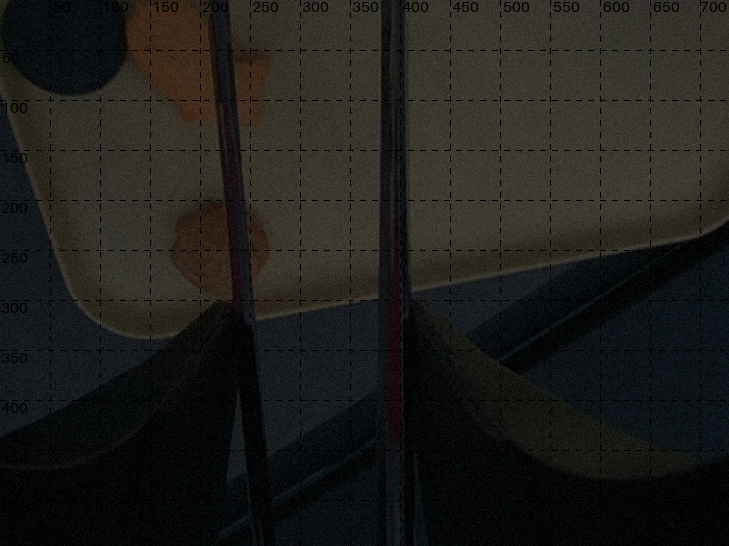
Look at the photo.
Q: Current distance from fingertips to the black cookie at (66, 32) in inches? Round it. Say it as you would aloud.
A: seven inches
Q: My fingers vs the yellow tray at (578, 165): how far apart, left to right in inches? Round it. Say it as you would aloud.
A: five inches to the right
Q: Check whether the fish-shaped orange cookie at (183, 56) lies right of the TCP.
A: no
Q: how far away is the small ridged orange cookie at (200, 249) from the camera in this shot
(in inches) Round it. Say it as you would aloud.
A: eleven inches
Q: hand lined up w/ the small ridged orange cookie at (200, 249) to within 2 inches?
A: no
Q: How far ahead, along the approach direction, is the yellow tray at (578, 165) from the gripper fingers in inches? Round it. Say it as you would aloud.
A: five inches
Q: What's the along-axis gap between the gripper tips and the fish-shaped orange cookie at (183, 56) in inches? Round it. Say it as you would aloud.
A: five inches
